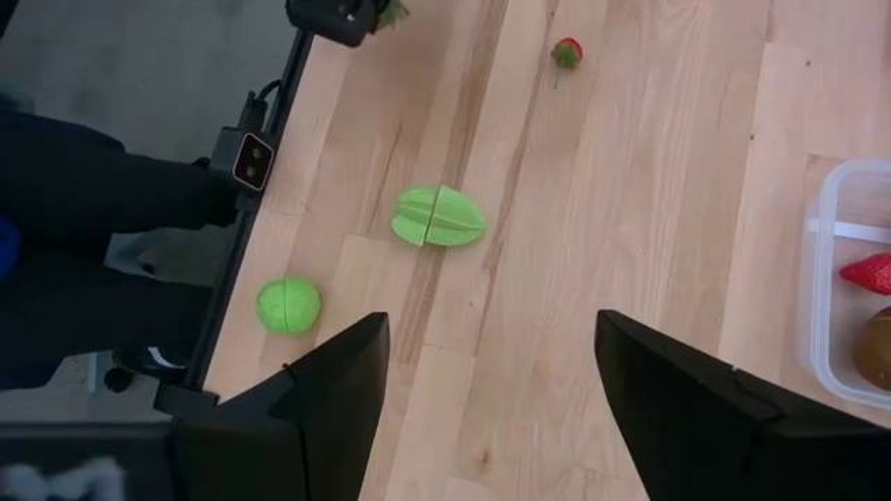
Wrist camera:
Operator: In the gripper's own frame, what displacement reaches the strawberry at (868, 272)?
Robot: right 30.6 cm, down 7.5 cm, forward 21.4 cm
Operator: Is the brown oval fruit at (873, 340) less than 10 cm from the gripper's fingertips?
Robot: no
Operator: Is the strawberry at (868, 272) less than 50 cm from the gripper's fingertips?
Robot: yes
